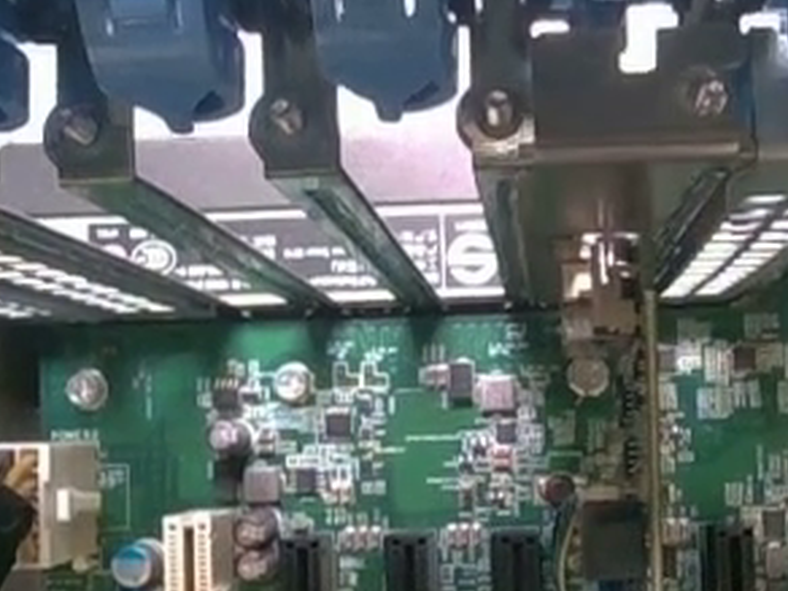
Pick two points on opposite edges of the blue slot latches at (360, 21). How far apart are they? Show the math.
Actual size ≈ 1.2 cm
Opposite edges: (313, 27), (449, 10)
Size in the image = √((449 - 313)² + (27 - 10)²) = 137 px
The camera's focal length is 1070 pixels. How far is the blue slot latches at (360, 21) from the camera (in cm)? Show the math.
Depth = focal length × actual size / size in the image = 1070 × 1.2 / 137 = 9.4 cm
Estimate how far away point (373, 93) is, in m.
0.095
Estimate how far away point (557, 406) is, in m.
0.212
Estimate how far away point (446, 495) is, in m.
0.212
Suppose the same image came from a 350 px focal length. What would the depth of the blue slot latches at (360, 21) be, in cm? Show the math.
Depth = focal length × actual size / size in the image = 350 × 1.2 / 137 = 3.1 cm
